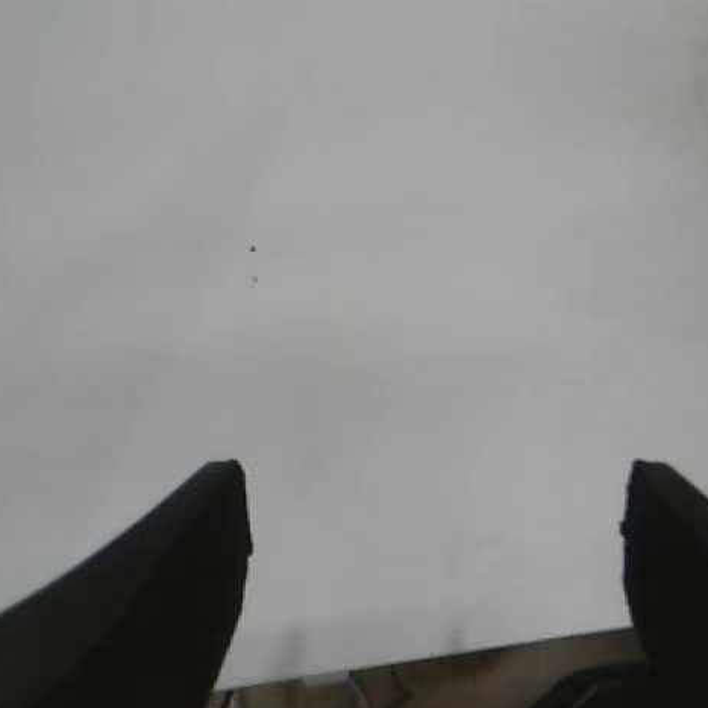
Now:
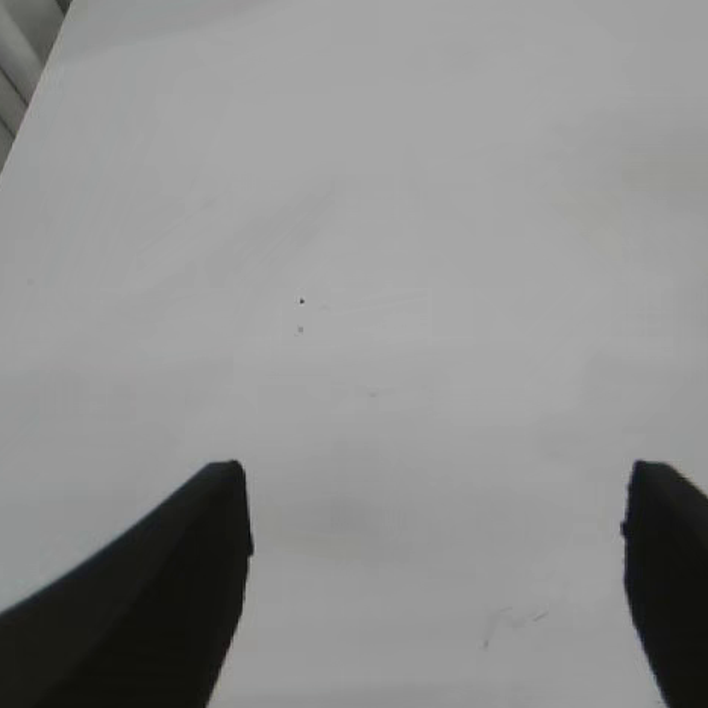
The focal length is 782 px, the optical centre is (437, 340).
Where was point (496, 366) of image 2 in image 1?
[448, 303]
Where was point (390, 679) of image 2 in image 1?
[372, 609]
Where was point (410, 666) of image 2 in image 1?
[389, 595]
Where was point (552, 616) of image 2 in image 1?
[513, 539]
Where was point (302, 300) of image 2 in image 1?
[253, 248]
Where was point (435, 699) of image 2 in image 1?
[414, 622]
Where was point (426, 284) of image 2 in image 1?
[374, 222]
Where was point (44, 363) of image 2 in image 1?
[2, 333]
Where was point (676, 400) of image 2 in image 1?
[621, 326]
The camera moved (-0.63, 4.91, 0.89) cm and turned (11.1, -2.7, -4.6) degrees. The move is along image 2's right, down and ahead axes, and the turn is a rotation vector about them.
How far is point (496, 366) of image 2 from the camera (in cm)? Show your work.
Same point in image 1: (448, 303)
Lens distortion: small
Corrected for the turn = (448, 303) rotated by (-11.1, 2.7, 4.6) degrees = (482, 458)
Parallax in y = 458 - 366 = 92 px
Pixels from centre = 458 - 340 = 118 px
Depth = (focal length * move down - pixels from centre * move ahead) / parallax = (782 * 4.91 - 118 * 0.89) / 92 = (3839.62 - 105.02) / 92 = 3734.6 / 92 = 40.6 cm
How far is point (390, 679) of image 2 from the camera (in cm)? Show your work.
Same point in image 1: (372, 609)
Lens distortion: small
Corrected for the turn = (372, 609) rotated by (-11.1, 2.7, 4.6) degrees = (375, 786)
Parallax in y = 786 - 679 = 107 px
Pixels from centre = 786 - 340 = 446 px
Depth = (focal length * move down - pixels from centre * move ahead) / parallax = (782 * 4.91 - 446 * 0.89) / 107 = (3839.62 - 396.94) / 107 = 3442.68 / 107 = 32.2 cm
